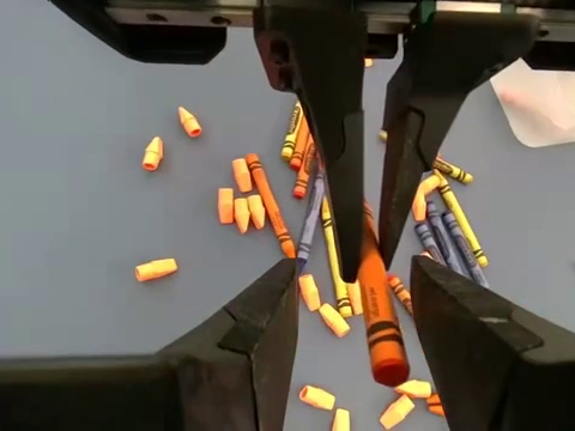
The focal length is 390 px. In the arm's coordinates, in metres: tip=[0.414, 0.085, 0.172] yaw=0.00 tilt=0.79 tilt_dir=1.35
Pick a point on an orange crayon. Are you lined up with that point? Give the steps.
Orange crayon: at (391, 369)
Where the gripper would land if lowered straight down: (353, 279)
Error right in the image ~ 0.003 m
Error up in the image ~ -0.024 m
Image right, in the arm's axes = (cos(yaw), sin(yaw)) = (cos(0.00), sin(0.00)) = (1.000, 0.000)
Image up, in the arm's axes = (-sin(yaw), cos(yaw)) = (0.000, 1.000)
Move = error right * image right + error up * image up = 0.003 * (1.000, 0.000) + (-0.024) * (0.000, 1.000) = (0.003, -0.024) m
Goal = tip + move = (0.414, 0.085) + (0.003, -0.024) = (0.417, 0.061) m
Length of the move = sqrt(0.003**2 + (-0.024)**2) = 0.024 m
Lined up (within 0.02 m)? 0.024 >= 0.02, so no
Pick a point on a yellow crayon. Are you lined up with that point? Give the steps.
Yellow crayon: at (347, 305)
Where the gripper would land if lowered straight down: (353, 279)
Error right in the image ~ 0.050 m
Error up in the image ~ 0.024 m (measured in the arm's xy plane; from this camera angle, the point appears below the landing spot)
Image right, in the arm's axes = (cos(yaw), sin(yaw)) = (cos(0.00), sin(0.00)) = (1.000, 0.000)
Image up, in the arm's axes = (-sin(yaw), cos(yaw)) = (0.000, 1.000)
Move = error right * image right + error up * image up = 0.050 * (1.000, 0.000) + 0.024 * (0.000, 1.000) = (0.050, 0.024) m
Goal = tip + move = (0.414, 0.085) + (0.050, 0.024) = (0.464, 0.109) m
Length of the move = sqrt(0.050**2 + 0.024**2) = 0.055 m
Lined up (within 0.02 m)? 0.055 >= 0.02, so no
